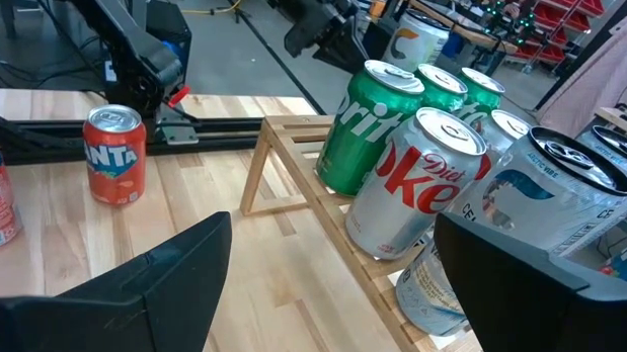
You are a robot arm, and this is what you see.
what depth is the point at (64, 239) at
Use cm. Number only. 37.3
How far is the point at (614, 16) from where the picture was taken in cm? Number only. 353.3
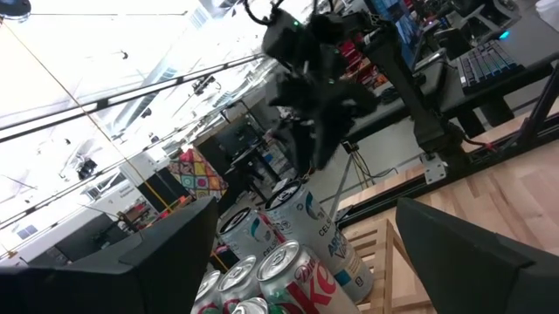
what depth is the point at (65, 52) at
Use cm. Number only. 300.3
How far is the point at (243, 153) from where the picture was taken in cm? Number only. 472.6
